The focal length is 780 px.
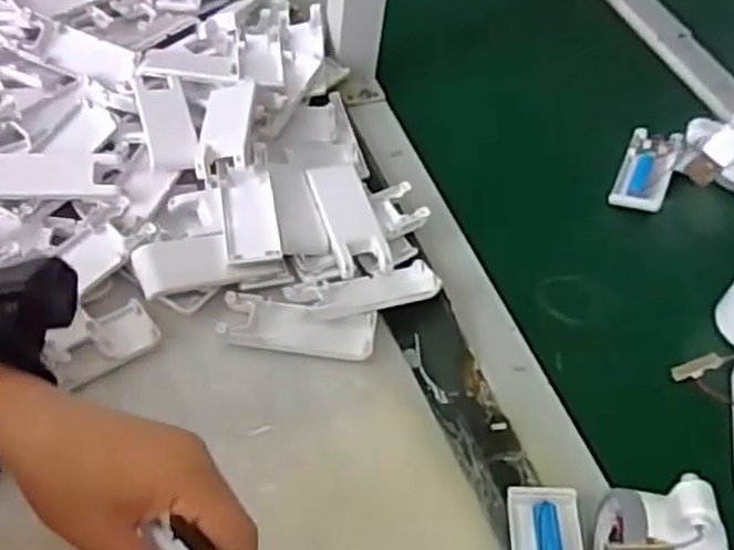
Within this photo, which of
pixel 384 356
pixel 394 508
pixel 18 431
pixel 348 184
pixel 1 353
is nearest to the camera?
pixel 18 431

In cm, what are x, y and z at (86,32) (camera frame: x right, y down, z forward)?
(-24.3, -20.9, 66.9)

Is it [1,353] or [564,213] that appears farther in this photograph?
[564,213]

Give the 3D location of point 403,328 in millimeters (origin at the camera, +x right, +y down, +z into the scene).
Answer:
(24, 37, 547)

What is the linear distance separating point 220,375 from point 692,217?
45.4 centimetres

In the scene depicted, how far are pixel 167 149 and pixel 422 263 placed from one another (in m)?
0.208

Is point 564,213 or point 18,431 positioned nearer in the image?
point 18,431

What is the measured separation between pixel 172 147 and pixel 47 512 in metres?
0.333

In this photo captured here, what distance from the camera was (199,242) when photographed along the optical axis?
53.7 cm

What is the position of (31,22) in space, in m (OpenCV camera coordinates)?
(-0.286, -0.215, 0.655)

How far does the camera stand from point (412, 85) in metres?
0.890

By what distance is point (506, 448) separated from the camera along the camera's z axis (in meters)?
0.500

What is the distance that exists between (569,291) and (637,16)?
0.396m

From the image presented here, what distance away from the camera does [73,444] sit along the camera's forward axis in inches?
12.45

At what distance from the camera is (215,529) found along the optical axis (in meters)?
0.328

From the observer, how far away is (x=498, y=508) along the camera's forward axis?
471mm

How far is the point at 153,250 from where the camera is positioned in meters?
0.520

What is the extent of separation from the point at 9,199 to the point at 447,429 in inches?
13.58

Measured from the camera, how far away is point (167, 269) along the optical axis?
519 mm

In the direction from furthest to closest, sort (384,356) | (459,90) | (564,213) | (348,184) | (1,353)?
(459,90)
(564,213)
(348,184)
(384,356)
(1,353)

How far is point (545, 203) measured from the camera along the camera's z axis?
77.7 cm

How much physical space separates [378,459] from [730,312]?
28.3cm

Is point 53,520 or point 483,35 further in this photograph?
point 483,35
